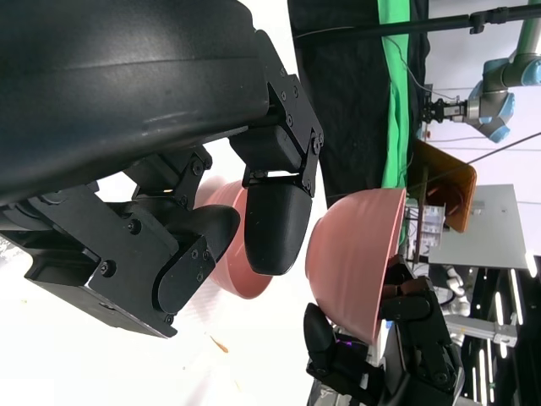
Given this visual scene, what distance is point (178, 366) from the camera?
322mm

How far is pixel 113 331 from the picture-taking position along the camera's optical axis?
24.9cm

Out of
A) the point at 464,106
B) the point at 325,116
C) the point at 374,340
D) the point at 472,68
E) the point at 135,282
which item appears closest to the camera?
the point at 135,282

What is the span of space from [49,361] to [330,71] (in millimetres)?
788

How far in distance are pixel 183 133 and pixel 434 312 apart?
0.20 meters

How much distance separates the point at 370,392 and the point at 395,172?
805 mm

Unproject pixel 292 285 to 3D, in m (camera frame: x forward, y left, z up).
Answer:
(0.586, -0.030, -0.144)

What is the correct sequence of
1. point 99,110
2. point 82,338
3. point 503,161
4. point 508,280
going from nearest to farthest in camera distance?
point 99,110
point 82,338
point 503,161
point 508,280

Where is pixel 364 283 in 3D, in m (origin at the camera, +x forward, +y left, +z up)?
(0.203, -0.054, -0.049)

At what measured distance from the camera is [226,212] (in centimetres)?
13.2

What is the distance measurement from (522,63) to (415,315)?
3.628 ft

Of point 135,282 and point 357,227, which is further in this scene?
point 357,227

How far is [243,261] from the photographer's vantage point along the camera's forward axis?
0.33m

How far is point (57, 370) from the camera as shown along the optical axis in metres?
0.21

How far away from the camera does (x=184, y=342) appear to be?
328 mm

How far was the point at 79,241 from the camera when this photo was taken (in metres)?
0.07

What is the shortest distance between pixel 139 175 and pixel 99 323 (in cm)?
16.7

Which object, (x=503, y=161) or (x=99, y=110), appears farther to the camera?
(x=503, y=161)

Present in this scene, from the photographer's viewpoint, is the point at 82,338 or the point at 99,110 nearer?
the point at 99,110

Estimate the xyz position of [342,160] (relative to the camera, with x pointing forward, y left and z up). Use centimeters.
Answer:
(97.5, -19.7, 12.5)

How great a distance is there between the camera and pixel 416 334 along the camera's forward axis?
21.3 centimetres

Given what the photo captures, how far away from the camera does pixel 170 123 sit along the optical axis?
68 mm

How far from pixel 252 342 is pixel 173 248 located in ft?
1.32
